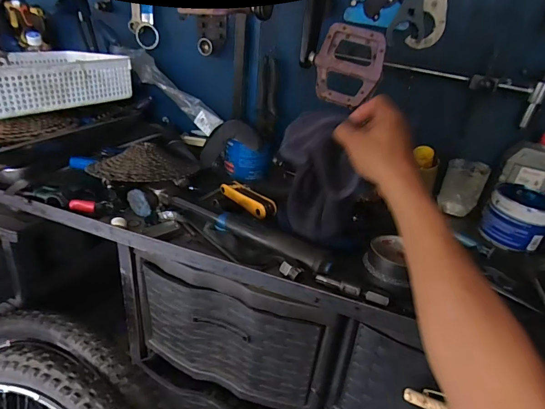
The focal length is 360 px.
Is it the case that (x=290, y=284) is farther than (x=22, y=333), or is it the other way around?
(x=22, y=333)

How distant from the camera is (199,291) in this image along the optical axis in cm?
55.3

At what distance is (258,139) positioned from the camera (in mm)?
699

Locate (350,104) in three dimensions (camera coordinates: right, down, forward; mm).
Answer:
(115, -146, 535)

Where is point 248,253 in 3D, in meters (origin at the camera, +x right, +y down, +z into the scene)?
(-0.036, 0.073, 0.541)

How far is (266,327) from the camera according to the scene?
0.53 metres

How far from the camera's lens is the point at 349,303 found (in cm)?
44.9

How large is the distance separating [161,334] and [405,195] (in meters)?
0.48

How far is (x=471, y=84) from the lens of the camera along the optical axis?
2.121ft

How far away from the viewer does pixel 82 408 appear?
1.836ft

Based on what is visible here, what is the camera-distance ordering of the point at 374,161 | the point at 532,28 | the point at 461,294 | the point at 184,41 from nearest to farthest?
the point at 461,294 < the point at 374,161 < the point at 532,28 < the point at 184,41

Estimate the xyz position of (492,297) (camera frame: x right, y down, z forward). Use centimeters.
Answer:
(19.4, 8.2, 32.1)

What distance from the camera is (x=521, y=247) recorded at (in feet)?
2.02

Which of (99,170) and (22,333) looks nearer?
(99,170)

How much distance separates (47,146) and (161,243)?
0.33 m

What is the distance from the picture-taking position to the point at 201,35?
799 mm

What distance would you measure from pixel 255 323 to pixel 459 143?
0.52 metres

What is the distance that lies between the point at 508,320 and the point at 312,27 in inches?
16.96

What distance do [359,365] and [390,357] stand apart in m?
0.05

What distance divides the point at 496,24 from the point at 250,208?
53.6cm

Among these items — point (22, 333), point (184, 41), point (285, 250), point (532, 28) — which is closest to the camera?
point (285, 250)

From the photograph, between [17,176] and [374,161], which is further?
[17,176]

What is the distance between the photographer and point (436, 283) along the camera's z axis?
1.143ft
